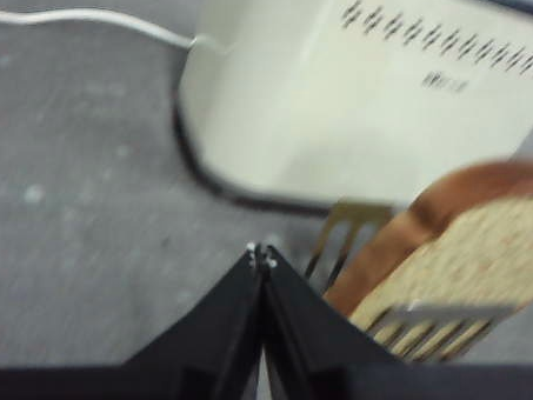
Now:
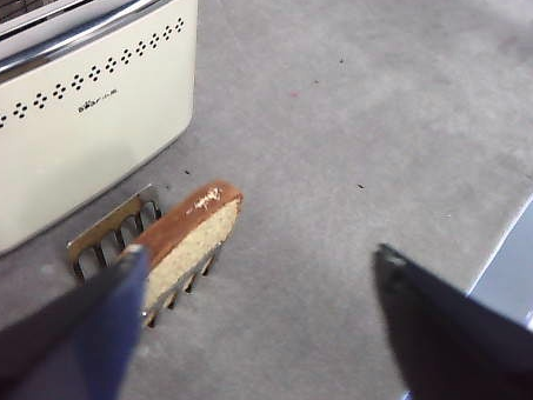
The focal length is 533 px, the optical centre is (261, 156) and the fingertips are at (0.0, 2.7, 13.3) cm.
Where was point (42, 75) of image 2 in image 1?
[436, 3]
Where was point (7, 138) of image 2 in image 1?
[361, 50]
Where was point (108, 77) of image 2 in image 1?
[473, 62]
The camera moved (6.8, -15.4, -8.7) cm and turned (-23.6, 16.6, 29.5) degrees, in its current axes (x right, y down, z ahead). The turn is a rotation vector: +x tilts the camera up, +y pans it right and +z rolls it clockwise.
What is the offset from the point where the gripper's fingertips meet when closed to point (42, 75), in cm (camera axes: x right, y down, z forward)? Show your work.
Match in image 1: (436, 3)
Lens distortion: small
With the camera's turn undone = (436, 3) rotated by (23.6, -16.6, -29.5) degrees = (120, -313)
Shift in y = -313 − 75 = -388 px
Pixels from centre = -313 − 156 = -469 px
Depth = (focal length × move down − pixels from centre × move ahead) ÷ shift = (533 × (-15.4) − (-469) × (-8.7)) ÷ (-388) = (-8208.2 − 4080.3) ÷ (-388) = -12288.5 ÷ (-388) = 31.7 cm
Right of the camera ≈ -12.9 cm
Down from the camera ≈ -4.7 cm
From the fingertips = (right, down, depth) − fingertips = (-12.9, -4.7, 31.7) − (0.0, 2.7, 13.3) = (-12.9, -7.4, 18.4) cm
Between the fingers? no
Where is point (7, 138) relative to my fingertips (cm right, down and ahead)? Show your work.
Match in image 1: (361, 50)
Lens distortion: small
With the camera's turn undone = (361, 50) rotated by (23.6, -16.6, -29.5) degrees = (71, -210)
Shift in y = -210 − 138 = -348 px
Pixels from centre = -210 − 156 = -366 px
Depth = (focal length × move down − pixels from centre × move ahead) ÷ shift = (533 × (-15.4) − (-366) × (-8.7)) ÷ (-348) = (-8208.2 − 3184.2) ÷ (-348) = -11392.4 ÷ (-348) = 32.7 cm
Right of the camera = (x − centre x) × depth ÷ focal length = (7 − 261) × 32.7 ÷ 533 = -15.6 cm
Down from the camera = (y − centre y) × depth ÷ focal length = (138 − 156) × 32.7 ÷ 533 = -1.1 cm
From the fingertips = (right, down, depth) − fingertips = (-15.6, -1.1, 32.7) − (0.0, 2.7, 13.3) = (-15.6, -3.8, 19.4) cm
Between the fingers? no
